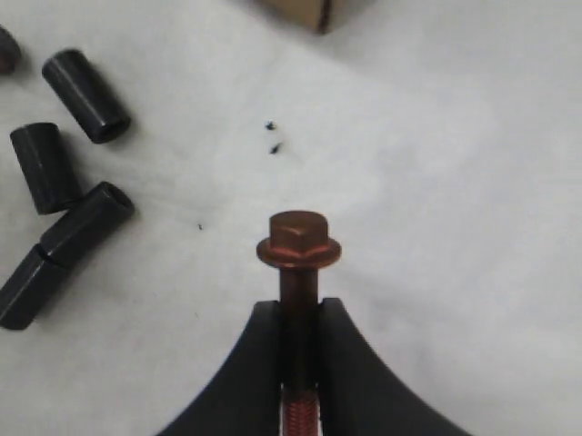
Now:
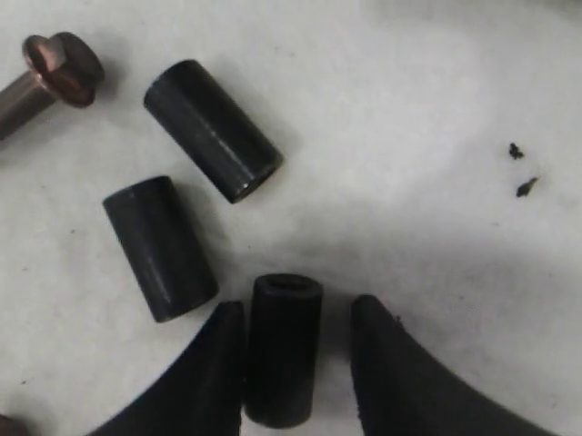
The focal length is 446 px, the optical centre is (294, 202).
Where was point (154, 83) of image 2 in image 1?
moved
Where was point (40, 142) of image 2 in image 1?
out of view
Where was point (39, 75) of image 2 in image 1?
out of view
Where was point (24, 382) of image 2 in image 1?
out of view
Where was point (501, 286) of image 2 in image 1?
hidden
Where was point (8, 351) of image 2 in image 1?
out of view
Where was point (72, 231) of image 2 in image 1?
out of view
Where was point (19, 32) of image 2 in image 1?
out of view
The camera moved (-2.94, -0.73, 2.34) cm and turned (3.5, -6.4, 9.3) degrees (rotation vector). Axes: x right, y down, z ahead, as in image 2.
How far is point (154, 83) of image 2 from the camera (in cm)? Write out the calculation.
In image 1: it moved, so can't triangulate
Depth ≈ 10.7 cm
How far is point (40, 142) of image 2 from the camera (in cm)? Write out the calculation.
In image 1: out of view, so can't triangulate
Depth ≈ 12.4 cm
